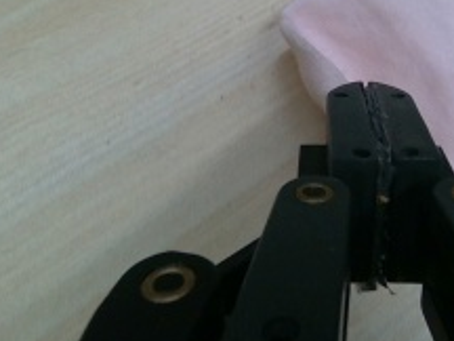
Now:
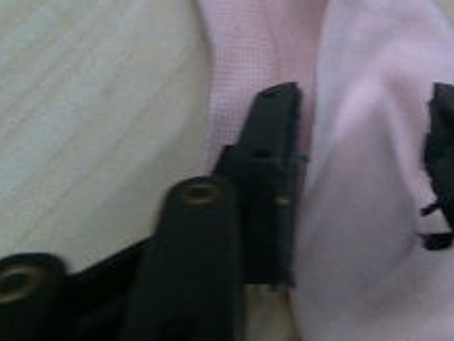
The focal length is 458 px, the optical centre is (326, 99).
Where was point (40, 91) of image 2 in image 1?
out of view
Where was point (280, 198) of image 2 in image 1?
on the gripper
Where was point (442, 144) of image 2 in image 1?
on the gripper
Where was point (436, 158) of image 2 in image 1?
on the gripper
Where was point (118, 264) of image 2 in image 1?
on the gripper
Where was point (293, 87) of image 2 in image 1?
on the gripper
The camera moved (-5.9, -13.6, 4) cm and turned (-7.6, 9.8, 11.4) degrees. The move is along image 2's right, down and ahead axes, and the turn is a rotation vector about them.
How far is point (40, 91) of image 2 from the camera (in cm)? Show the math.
Same point in image 1: out of view, so can't triangulate
Depth by eye ≈ 11.2 cm
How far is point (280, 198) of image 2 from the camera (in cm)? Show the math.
Same point in image 1: it moves with the camera, so can't triangulate
Depth by eye ≈ 7.2 cm
